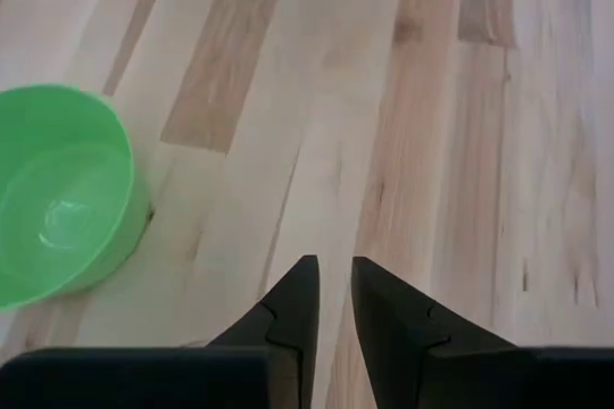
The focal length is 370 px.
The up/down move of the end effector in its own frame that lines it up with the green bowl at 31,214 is 25 millimeters down.
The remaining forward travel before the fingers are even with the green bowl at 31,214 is 108 millimeters.
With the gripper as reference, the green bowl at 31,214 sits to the left.
